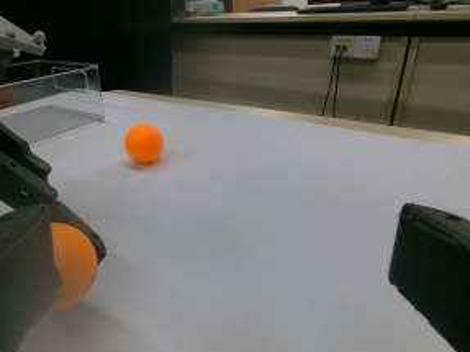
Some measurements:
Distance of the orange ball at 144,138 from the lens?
35 centimeters

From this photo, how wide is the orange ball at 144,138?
4 centimeters

